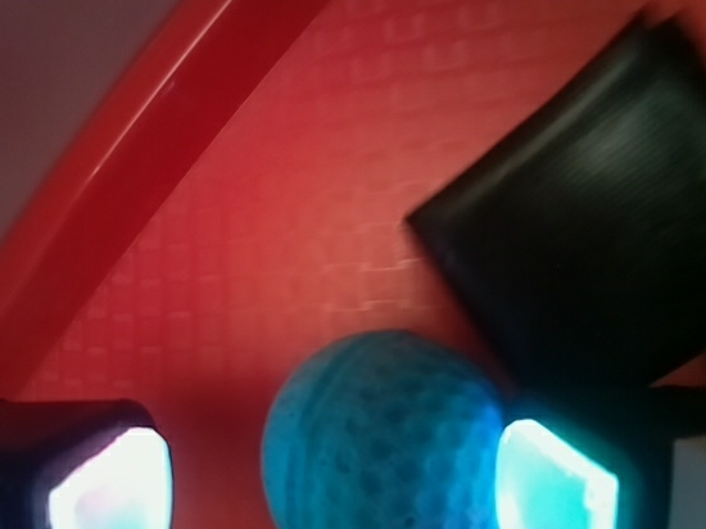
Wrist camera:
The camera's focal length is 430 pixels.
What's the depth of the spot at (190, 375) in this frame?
Somewhere near 9.3 centimetres.
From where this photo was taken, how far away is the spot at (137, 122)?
Roughly 8.4 centimetres.
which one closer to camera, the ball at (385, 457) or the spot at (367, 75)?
The ball at (385, 457) is in front.
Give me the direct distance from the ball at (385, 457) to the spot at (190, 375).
Roughly 5.3 centimetres in a straight line.
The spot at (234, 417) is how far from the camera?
Its depth is about 9.0 centimetres.
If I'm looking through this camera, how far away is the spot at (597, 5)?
It's 8.6 centimetres away.
